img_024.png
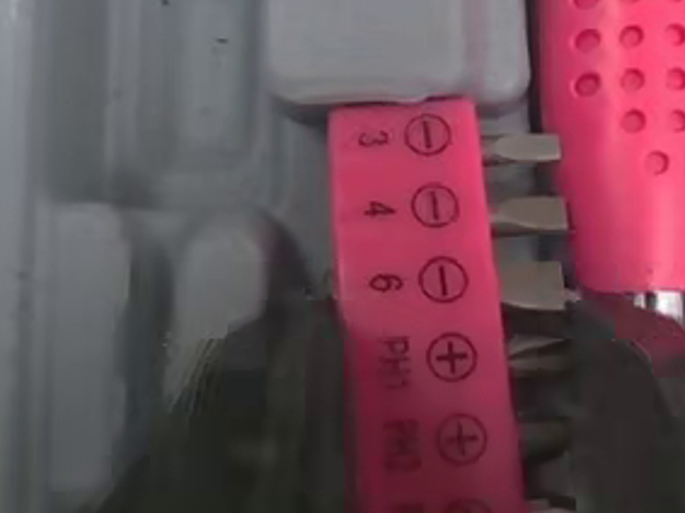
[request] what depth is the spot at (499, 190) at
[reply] Roughly 4.1 inches.
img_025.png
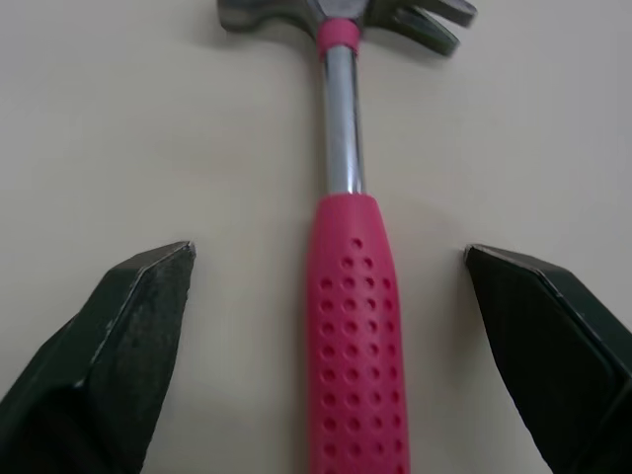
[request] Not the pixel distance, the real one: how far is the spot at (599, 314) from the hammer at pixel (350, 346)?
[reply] I'd say 1.7 inches.
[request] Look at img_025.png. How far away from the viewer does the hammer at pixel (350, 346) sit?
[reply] About 3.0 inches.
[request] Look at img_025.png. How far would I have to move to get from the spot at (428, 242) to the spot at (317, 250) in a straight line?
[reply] Straight line: 1.2 inches.
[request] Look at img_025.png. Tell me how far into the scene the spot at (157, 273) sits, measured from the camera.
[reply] Roughly 2.9 inches.
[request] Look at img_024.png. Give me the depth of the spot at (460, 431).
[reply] Close to 3.7 inches.
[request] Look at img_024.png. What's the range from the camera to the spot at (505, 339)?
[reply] Looks like 3.8 inches.
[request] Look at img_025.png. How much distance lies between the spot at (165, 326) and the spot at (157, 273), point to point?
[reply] Close to 0.4 inches.
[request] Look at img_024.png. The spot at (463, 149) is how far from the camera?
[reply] I'd estimate 3.9 inches.
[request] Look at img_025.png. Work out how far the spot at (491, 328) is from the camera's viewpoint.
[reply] Roughly 3.3 inches from the viewpoint.
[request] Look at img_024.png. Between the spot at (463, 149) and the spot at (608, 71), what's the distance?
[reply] Approximately 0.7 inches.
